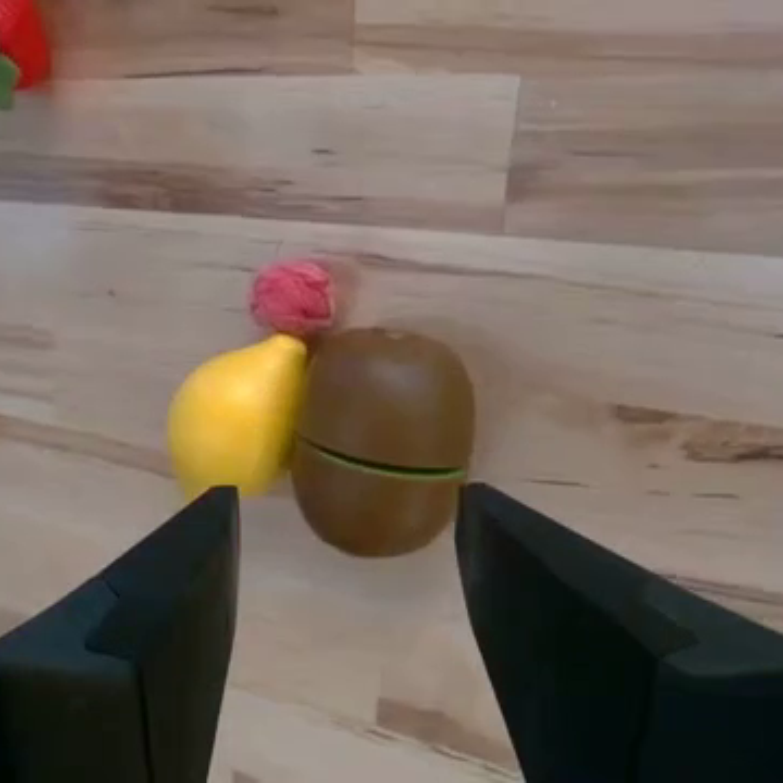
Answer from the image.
<question>Break down the path from the hand to the pink raspberry seen at (296, 294) into its three gripper-frame parts.</question>
<answer>Left by 1 cm, up by 1 cm, forward by 11 cm</answer>
<question>Along the approach vector, what's the offset from the TCP to the brown kiwi seen at (383, 442)?</question>
<answer>About 7 cm</answer>
<question>Is the brown kiwi seen at (383, 442) further left than the gripper is? Write 1 for yes and 0 for no.</question>
<answer>0</answer>
<question>If the gripper were to line up with the yellow lemon seen at (238, 420), would it shift left or right?</question>
<answer>Left</answer>
<question>Distance from the jaw tips to the yellow lemon seen at (238, 420) along the approach axis?</question>
<answer>About 10 cm</answer>
